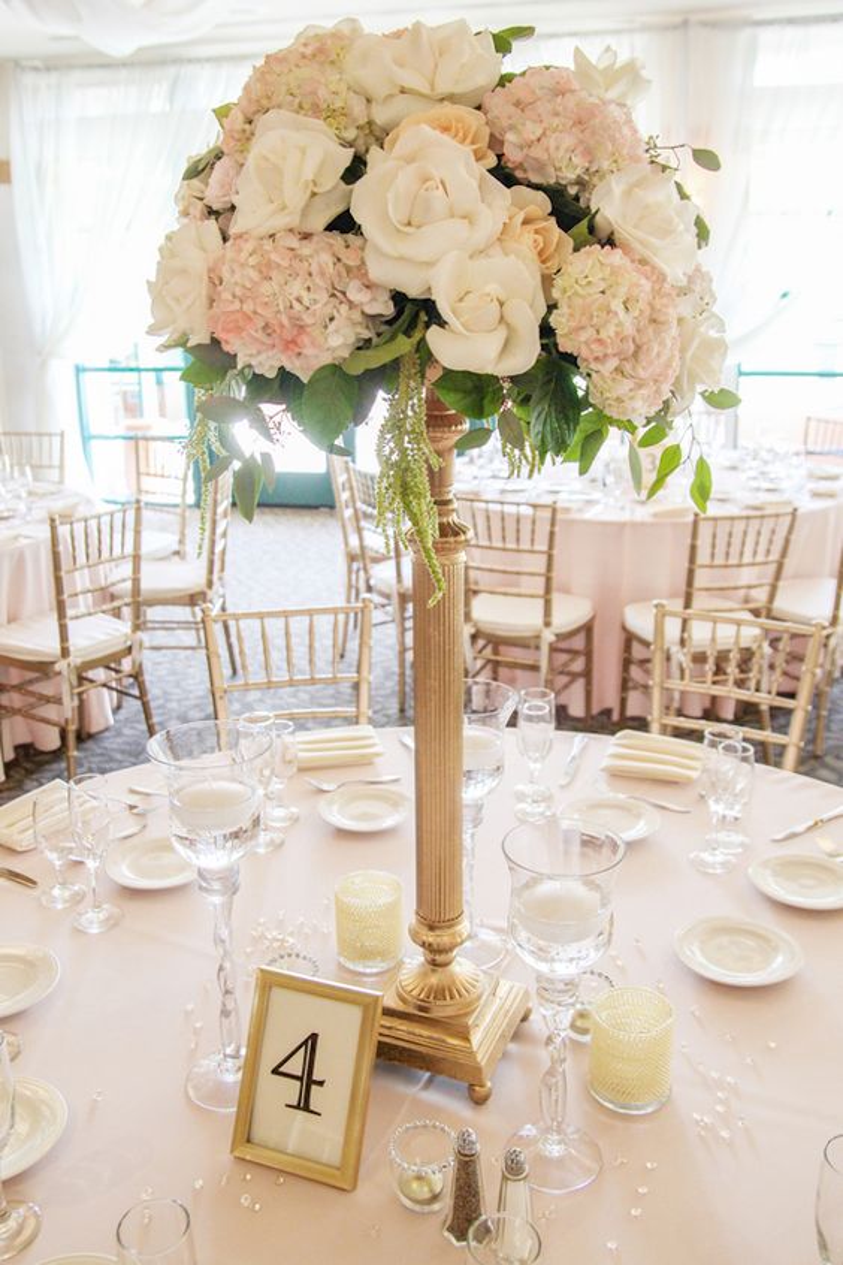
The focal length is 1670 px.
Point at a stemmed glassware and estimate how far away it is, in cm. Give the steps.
Location: (215, 856)
Opposite edges: (210, 721), (224, 1110)
Span in pixels = √((224 − 210)² + (1110 − 721)²) = 389 px
Actual span ≈ 38.8 cm
Distance = focal length × actual span ÷ span in pixels = 1670 × 38.8 ÷ 389 = 166.6 cm
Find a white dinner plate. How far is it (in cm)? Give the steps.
Location: (739, 951)
Opposite edges: (674, 942), (801, 962)
Span in pixels = √((801 − 674)² + (962 − 942)²) = 129 px
Actual span ≈ 14.2 cm
Distance = focal length × actual span ÷ span in pixels = 1670 × 14.2 ÷ 129 = 183.8 cm
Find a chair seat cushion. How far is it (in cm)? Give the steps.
Location: (700, 631)
Opposite edges: (624, 618), (758, 634)
Span in pixels = √((758 − 624)² + (634 − 618)²) = 135 px
Actual span ≈ 32.3 cm
Distance = focal length × actual span ÷ span in pixels = 1670 × 32.3 ÷ 135 = 399.6 cm
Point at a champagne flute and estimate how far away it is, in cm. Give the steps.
Location: (535, 751)
Opposite edges: (532, 820), (537, 690)
Span in pixels = √((537 − 532)² + (820 − 690)²) = 130 px
Actual span ≈ 17.1 cm
Distance = focal length × actual span ÷ span in pixels = 1670 × 17.1 ÷ 130 = 219.7 cm
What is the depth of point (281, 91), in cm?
144.3
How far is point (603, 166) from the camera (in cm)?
144.8
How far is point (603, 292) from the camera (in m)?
1.397
